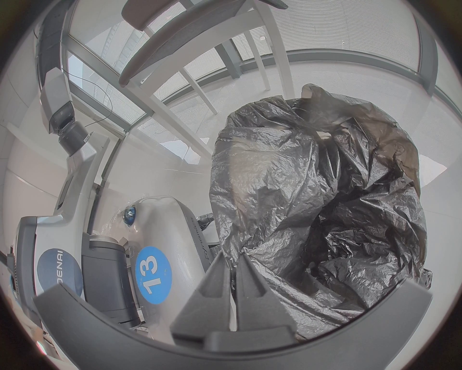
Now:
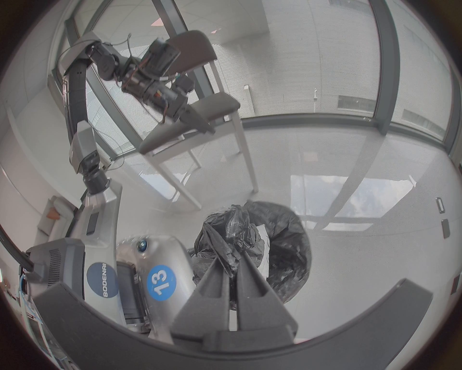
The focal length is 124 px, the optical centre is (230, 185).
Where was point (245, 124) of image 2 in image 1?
[265, 62]
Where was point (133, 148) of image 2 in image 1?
[144, 113]
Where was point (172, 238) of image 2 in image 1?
[172, 200]
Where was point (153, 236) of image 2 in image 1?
[148, 200]
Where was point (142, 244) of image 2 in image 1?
[130, 213]
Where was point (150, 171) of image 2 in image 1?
[161, 131]
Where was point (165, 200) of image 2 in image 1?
[177, 158]
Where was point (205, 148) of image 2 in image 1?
[220, 93]
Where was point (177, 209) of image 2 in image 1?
[190, 165]
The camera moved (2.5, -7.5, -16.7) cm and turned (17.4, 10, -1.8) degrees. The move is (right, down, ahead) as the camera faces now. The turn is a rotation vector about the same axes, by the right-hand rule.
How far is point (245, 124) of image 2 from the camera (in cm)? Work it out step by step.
Match in image 1: (265, 62)
Lens distortion: too large to triangulate
Depth ≈ 104.0 cm
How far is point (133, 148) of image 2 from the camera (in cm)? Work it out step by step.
Match in image 1: (144, 113)
Lens distortion: too large to triangulate
Depth ≈ 179.7 cm
